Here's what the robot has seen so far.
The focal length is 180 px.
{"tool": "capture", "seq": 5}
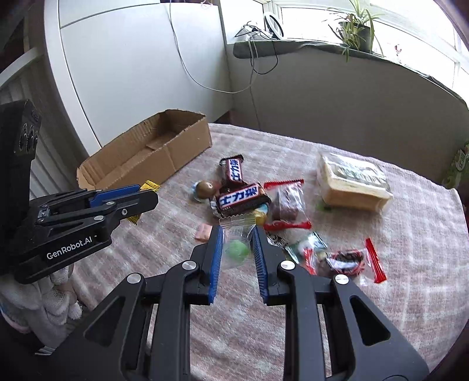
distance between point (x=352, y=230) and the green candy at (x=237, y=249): 0.166 metres.
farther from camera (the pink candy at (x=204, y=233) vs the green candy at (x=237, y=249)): The pink candy.
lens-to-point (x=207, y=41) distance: 0.521 metres.
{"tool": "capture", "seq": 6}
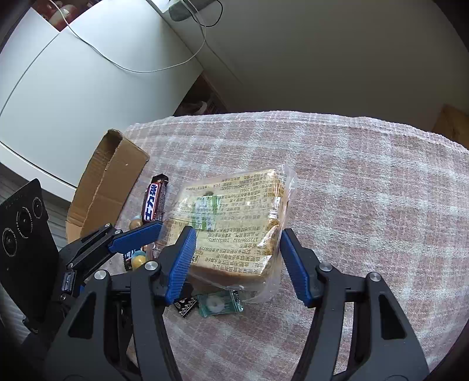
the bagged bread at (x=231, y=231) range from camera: 0.121 metres.
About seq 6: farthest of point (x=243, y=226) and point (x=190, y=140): Point (x=190, y=140).
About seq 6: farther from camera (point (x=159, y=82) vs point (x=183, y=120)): Point (x=159, y=82).
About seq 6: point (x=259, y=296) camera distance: 0.133 metres.
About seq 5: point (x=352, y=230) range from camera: 0.189 metres.
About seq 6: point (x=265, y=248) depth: 0.104 metres.
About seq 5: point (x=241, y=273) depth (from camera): 0.175 metres.
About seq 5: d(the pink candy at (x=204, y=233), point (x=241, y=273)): 0.068 metres.
